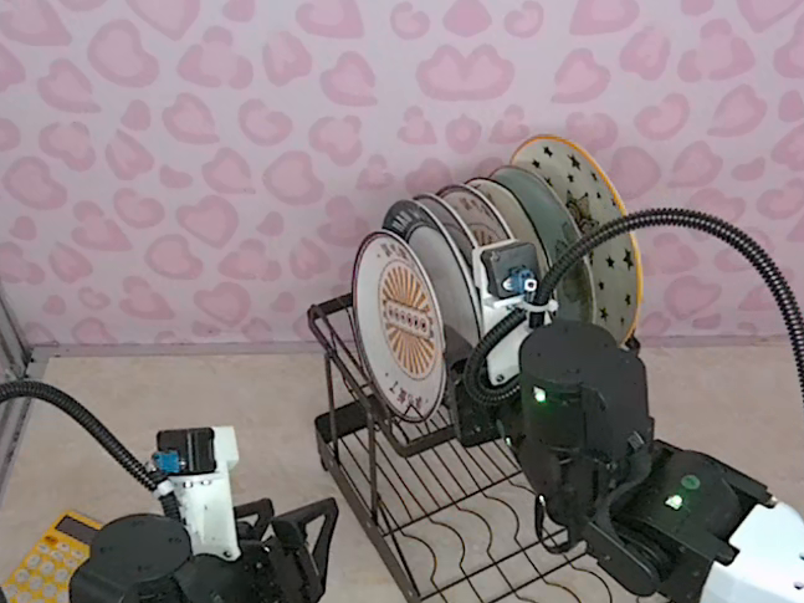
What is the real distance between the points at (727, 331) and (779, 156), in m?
0.270
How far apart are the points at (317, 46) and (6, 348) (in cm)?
59.2
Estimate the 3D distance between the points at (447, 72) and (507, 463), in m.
0.433
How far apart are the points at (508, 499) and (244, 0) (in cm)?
59.2
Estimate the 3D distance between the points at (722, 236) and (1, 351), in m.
1.008
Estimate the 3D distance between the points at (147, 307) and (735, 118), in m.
0.749
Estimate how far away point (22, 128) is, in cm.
101.8
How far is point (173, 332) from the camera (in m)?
1.252
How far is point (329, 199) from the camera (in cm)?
109.4
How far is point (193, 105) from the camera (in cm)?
100.7
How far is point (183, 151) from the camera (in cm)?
104.8
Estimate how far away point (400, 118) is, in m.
1.020
